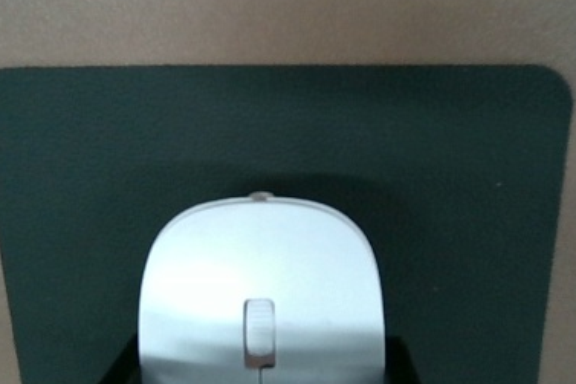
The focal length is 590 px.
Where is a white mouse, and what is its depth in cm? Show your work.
Pixel: (260, 331)
Edges: (139, 357), (384, 357)
Apparent size = 384 - 139 = 245 px
Actual size: about 5.8 cm
Depth = focal length * actual size / apparent size = 590 * 5.8 / 245 = 14.0 cm
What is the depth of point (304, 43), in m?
0.158
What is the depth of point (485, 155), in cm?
16.5
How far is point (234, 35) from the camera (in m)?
0.158
